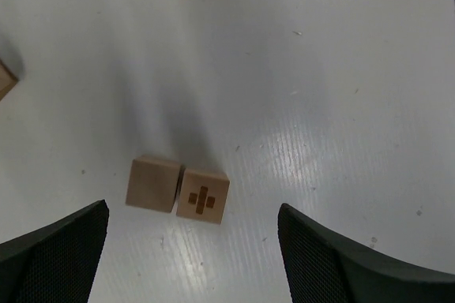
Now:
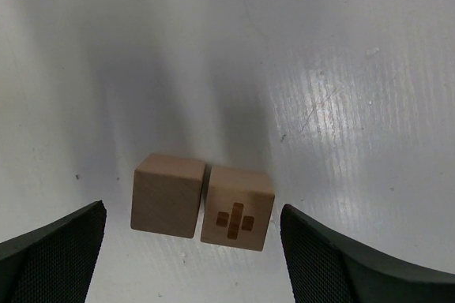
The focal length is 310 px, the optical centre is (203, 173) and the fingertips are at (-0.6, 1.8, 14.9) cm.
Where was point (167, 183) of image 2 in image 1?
[155, 170]
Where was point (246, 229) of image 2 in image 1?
[209, 206]
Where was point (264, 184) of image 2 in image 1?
[222, 175]
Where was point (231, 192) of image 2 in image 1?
[199, 178]
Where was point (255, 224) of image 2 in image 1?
[215, 203]
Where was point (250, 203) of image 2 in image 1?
[212, 186]
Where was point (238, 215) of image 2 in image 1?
[204, 196]
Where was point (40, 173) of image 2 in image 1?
[54, 168]
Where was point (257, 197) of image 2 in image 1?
[217, 182]
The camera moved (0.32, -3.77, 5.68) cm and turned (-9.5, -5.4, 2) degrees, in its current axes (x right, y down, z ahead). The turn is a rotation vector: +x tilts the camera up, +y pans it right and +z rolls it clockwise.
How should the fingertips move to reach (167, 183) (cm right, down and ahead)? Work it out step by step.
Same point in image 1: (155, 170)
Lens distortion: small
Corrected for the turn = (155, 170) rotated by (9.5, 5.4, -2) degrees = (183, 119)
Disparity in y = 119 - 183 = -64 px
Pixels from centre = 119 - 173 = -54 px
Depth = (focal length * move down - pixels from centre * move ahead) / disparity = (310 * (-3.77) - (-54) * 5.68) / (-64) = (-1168.7 - (-306.72)) / (-64) = -861.98 / (-64) = 13.5 cm
Right of the camera = (x - centre x) * depth / focal length = (167 - 203) * 13.5 / 310 = -1.6 cm
Down from the camera = (y - centre y) * depth / focal length = (183 - 173) * 13.5 / 310 = 0.4 cm
Offset = (right, down, depth) - fingertips = (-1.6, 0.4, 13.5) - (-0.6, 1.8, 14.9) = (-1.0, -1.4, -1.4) cm
If I closed now, would that point be between the fingertips? no
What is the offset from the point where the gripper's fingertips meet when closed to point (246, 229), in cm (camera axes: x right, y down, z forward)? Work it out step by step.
Same point in image 1: (209, 206)
Lens distortion: small
Corrected for the turn = (209, 206) rotated by (9.5, 5.4, -2) degrees = (239, 154)
Disparity in y = 154 - 229 = -75 px
Pixels from centre = 154 - 173 = -19 px
Depth = (focal length * move down - pixels from centre * move ahead) / disparity = (310 * (-3.77) - (-19) * 5.68) / (-75) = (-1168.7 - (-107.92)) / (-75) = -1060.78 / (-75) = 14.1 cm
Right of the camera = (x - centre x) * depth / focal length = (246 - 203) * 14.1 / 310 = 2.0 cm
Down from the camera = (y - centre y) * depth / focal length = (229 - 173) * 14.1 / 310 = 2.5 cm
Offset = (right, down, depth) - fingertips = (2.0, 2.5, 14.1) - (-0.6, 1.8, 14.9) = (2.6, 0.7, -0.8) cm
If I closed now, would that point be between the fingertips? maybe
